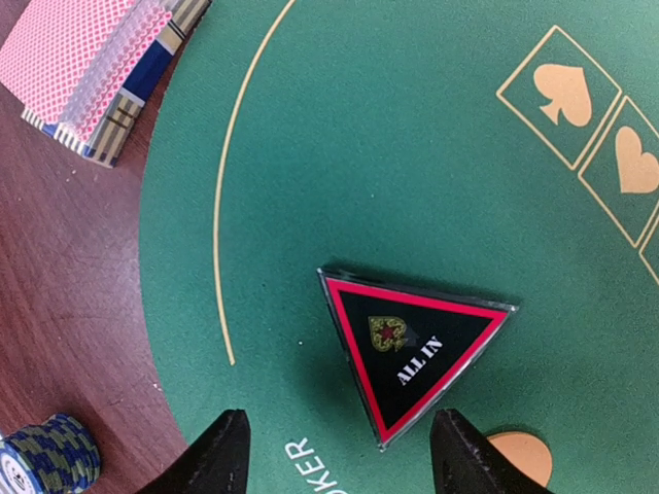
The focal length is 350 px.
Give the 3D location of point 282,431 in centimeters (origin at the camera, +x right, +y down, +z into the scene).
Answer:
(-2.0, 7.2, 12.0)

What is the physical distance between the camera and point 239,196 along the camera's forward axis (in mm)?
123

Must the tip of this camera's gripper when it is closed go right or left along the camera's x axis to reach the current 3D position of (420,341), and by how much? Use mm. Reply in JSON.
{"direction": "right", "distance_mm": 26}

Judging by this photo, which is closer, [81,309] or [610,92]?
[610,92]

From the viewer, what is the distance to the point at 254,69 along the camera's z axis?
0.404ft

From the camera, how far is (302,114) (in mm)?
121

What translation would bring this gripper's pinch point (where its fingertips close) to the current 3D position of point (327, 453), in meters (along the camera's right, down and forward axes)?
(-0.004, 0.026, 0.026)

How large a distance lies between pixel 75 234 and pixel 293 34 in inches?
5.18

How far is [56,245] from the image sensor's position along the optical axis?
0.133 metres

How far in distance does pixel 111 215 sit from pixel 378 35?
0.438ft

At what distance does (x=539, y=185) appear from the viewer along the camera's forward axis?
0.113m

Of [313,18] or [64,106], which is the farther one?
[313,18]

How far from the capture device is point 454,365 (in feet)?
0.344

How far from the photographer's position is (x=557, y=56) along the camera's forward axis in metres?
0.112

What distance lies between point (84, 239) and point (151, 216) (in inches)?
1.67

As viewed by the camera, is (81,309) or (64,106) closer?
(64,106)

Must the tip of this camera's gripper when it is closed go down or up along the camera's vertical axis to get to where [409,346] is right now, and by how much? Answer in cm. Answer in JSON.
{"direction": "up", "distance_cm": 2.2}

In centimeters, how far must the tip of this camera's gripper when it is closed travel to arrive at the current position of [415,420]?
3.0

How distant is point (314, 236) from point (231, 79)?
0.071m

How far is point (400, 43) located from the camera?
0.118 meters

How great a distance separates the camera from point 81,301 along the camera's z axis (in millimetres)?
131

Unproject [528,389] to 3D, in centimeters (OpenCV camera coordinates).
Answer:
(7.4, 5.6, 11.2)

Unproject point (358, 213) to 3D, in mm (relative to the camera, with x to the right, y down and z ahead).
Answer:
(8, -11, 119)

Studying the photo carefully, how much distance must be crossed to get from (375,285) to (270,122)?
0.228 feet

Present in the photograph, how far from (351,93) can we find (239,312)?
0.294ft
